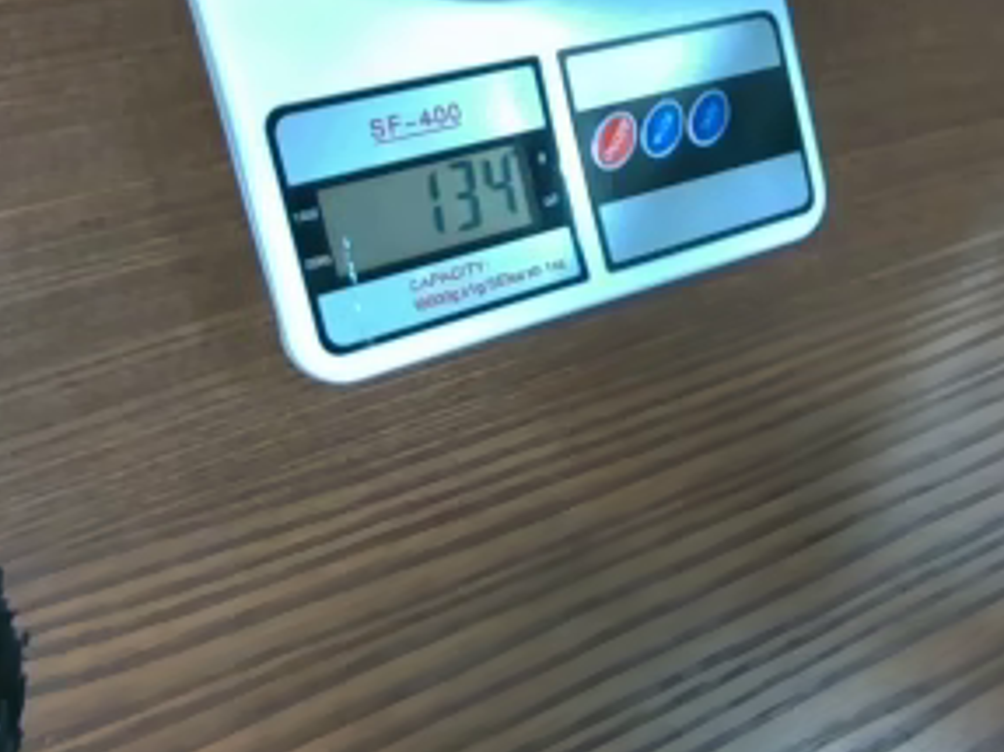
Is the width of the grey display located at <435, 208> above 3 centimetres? No.
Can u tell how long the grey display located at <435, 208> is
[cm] 4.8
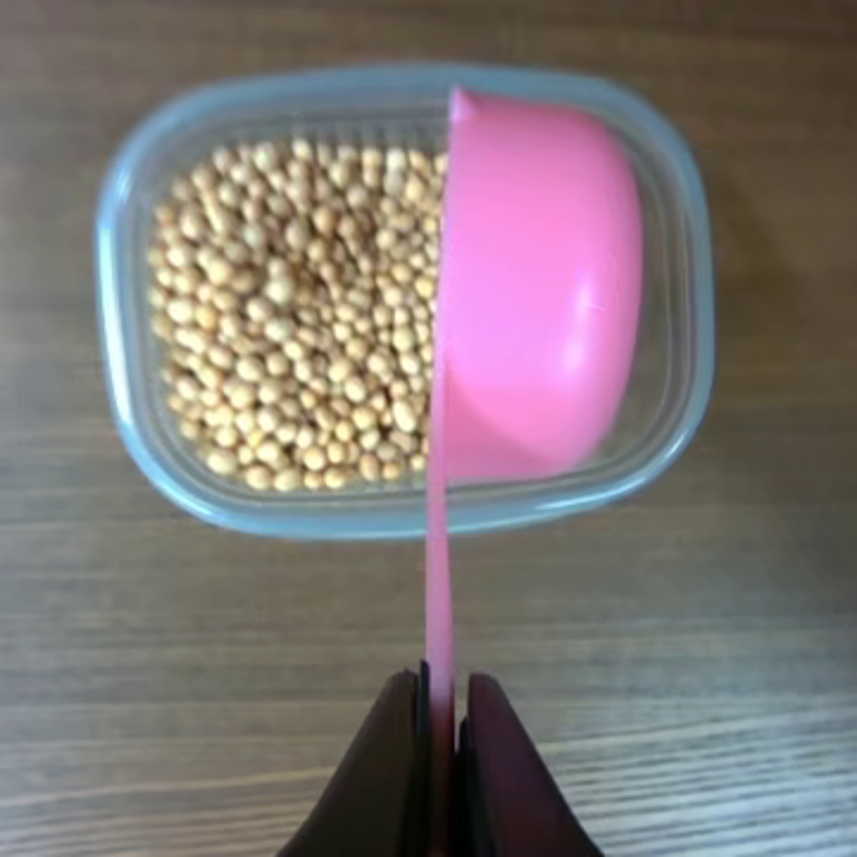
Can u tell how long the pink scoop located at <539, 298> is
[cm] 5.3
